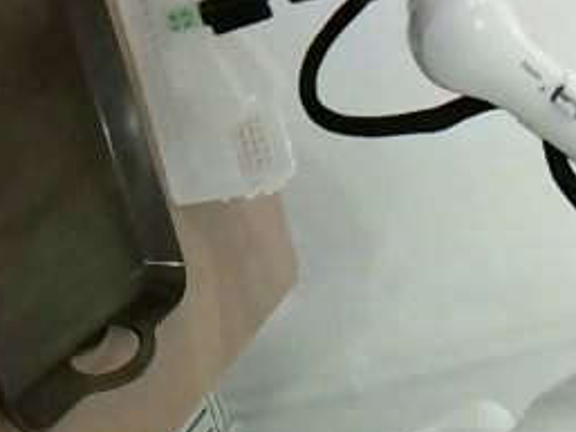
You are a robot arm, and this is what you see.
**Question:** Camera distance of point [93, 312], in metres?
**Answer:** 0.555 m

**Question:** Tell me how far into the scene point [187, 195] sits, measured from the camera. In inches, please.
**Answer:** 30.2 in

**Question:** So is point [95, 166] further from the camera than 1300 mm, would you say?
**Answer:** no

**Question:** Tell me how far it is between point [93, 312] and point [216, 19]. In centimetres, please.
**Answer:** 31.6 cm

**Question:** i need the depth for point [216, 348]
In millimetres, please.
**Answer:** 770 mm

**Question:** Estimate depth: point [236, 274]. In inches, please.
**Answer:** 34.0 in

